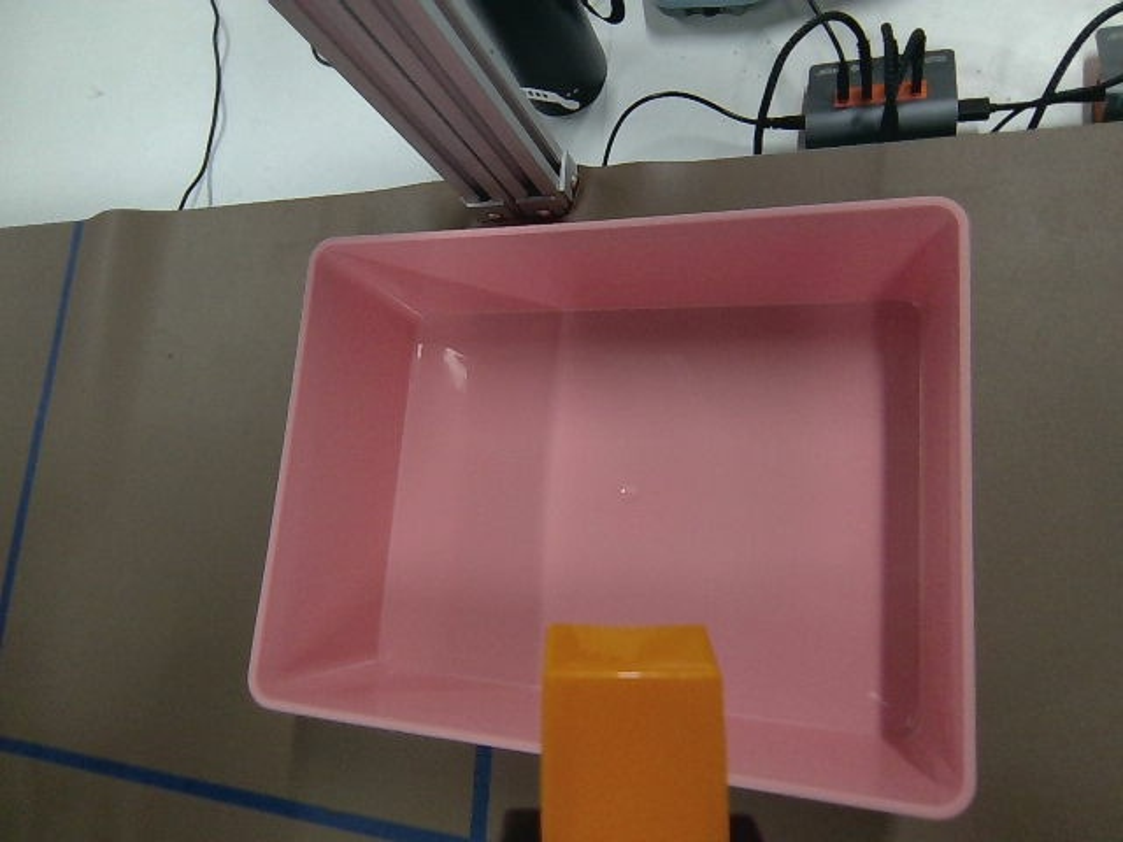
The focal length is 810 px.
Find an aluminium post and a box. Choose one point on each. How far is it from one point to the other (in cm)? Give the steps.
Aluminium post: pixel (458, 107), depth: about 40.1 cm
Box: pixel (615, 474), depth: about 46.2 cm
Offset in the image plane: about 20.3 cm
Depth offset = 46.2 - 40.1 = 6.1 cm
Total distance = sqrt(offset in the image plane^2 + depth offset^2) = sqrt(20.3^2 + 6.1^2) = 21.2 cm
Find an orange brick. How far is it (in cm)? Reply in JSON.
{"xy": [632, 739], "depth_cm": 13.8}
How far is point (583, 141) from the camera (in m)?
0.64
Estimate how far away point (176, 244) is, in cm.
61.7
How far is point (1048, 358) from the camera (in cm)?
40.2
